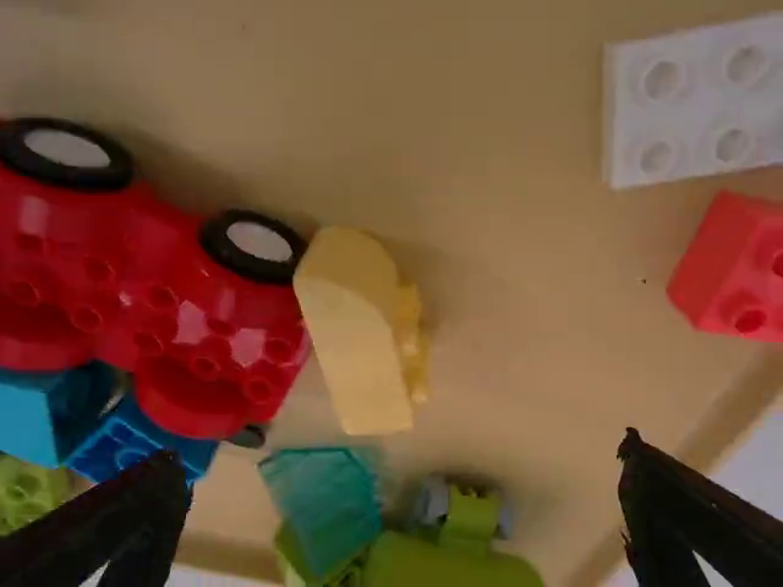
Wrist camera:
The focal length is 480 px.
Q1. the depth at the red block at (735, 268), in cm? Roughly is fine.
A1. Somewhere near 12cm.

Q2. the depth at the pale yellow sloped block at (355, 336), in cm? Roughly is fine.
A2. Somewhere near 12cm.

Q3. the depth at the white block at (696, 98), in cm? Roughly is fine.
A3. Somewhere near 11cm.

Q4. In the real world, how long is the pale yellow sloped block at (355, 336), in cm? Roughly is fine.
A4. close to 6cm

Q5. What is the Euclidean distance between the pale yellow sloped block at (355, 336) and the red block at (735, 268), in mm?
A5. approx 95mm

